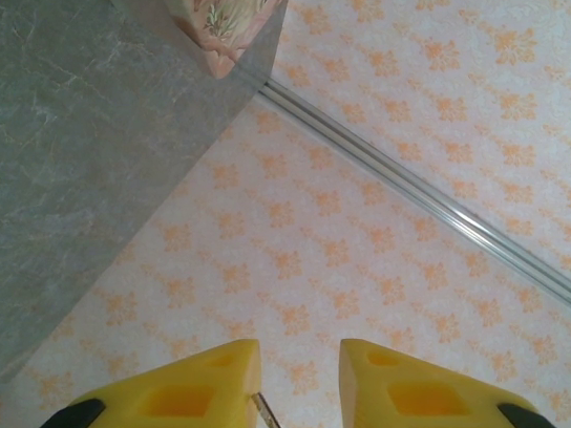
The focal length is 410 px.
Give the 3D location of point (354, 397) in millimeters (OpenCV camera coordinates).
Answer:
(12, 33, 74)

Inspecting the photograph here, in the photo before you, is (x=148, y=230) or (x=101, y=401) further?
(x=148, y=230)

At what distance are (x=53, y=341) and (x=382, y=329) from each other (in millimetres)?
533

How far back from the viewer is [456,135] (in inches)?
26.00

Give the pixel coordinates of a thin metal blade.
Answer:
(271, 421)

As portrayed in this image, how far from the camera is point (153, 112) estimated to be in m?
0.424

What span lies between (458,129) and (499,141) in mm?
63

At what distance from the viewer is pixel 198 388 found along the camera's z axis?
7.2cm

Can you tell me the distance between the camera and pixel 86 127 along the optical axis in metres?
0.335

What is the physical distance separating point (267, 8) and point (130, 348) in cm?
55.9

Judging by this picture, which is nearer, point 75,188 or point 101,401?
point 101,401

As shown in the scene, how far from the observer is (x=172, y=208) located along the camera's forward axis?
2.392 feet

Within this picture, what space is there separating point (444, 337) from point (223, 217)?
455 mm

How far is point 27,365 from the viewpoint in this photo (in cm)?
61.6

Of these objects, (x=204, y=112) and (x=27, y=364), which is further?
(x=27, y=364)

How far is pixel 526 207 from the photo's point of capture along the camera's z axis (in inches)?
27.53

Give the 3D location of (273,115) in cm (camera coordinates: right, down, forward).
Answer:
(-2.4, -19.6, 81.9)

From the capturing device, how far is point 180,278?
69.5 cm
